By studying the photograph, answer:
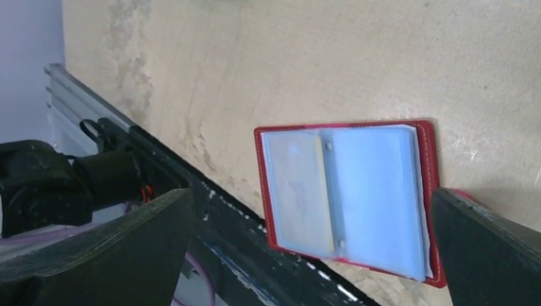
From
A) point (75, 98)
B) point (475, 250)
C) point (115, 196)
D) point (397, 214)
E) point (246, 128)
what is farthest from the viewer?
point (75, 98)

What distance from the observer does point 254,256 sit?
1.260 ft

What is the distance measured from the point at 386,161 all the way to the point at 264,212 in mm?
137

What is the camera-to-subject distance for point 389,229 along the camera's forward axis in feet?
0.854

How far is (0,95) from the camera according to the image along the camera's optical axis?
2.144 feet

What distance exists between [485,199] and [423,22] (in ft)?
0.345

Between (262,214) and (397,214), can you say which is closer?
(397,214)

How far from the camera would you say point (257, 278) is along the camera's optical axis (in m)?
0.388

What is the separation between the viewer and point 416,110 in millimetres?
235

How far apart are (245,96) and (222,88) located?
31 millimetres

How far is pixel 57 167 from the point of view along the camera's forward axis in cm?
42.0

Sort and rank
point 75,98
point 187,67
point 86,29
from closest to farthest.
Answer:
1. point 187,67
2. point 86,29
3. point 75,98

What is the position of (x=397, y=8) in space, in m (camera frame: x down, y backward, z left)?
(-0.085, -0.229, -0.075)

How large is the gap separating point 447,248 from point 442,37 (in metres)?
0.136

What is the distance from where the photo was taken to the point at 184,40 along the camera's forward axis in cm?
39.6

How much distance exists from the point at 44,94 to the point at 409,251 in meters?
0.649

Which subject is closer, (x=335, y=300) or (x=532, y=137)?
(x=532, y=137)

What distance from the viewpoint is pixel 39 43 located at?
65.3 cm

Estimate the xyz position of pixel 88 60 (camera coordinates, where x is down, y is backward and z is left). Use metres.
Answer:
(-0.125, -0.573, 0.244)

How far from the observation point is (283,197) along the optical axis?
1.068 ft

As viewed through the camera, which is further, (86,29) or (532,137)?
(86,29)

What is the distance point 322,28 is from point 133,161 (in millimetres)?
299

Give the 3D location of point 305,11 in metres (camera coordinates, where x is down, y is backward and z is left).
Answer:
(-0.099, -0.281, -0.025)
